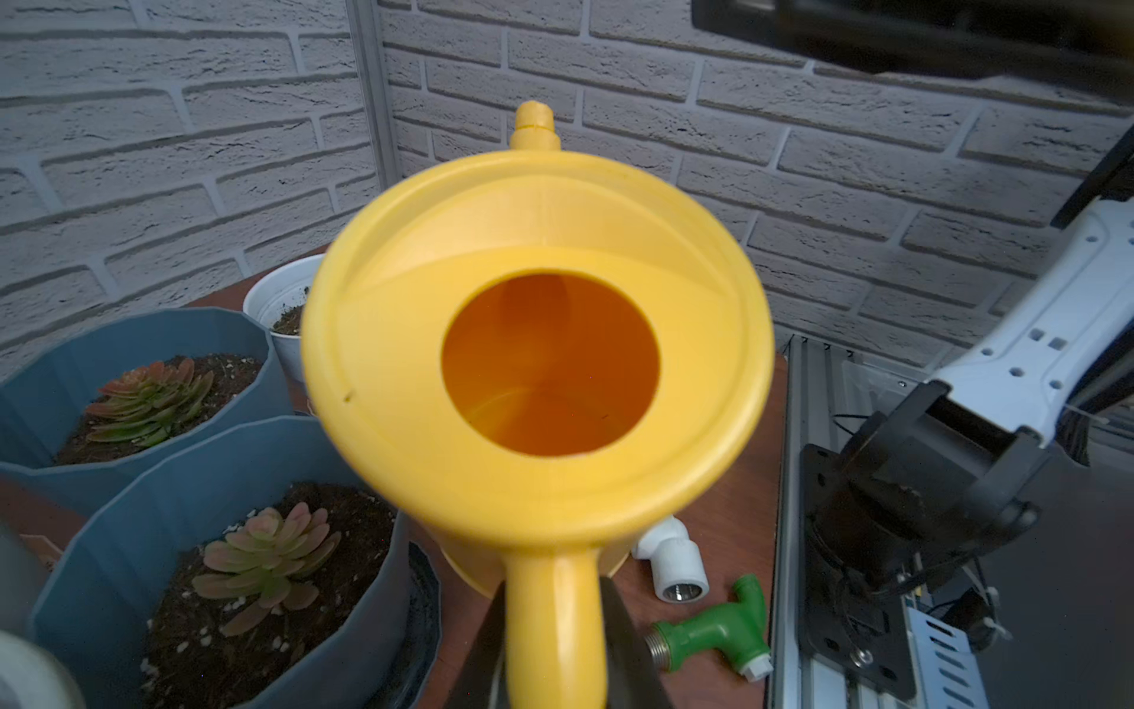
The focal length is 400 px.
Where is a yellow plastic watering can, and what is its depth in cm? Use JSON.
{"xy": [521, 234], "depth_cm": 9.2}
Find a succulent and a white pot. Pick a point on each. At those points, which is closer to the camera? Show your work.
Succulent: at (277, 550), depth ≈ 20.2 cm
White pot: at (277, 293), depth ≈ 35.0 cm
Compare the depths: 20.2 < 35.0
Closer: succulent
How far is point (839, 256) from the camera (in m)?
0.501
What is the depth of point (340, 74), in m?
0.617
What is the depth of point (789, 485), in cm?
37.7
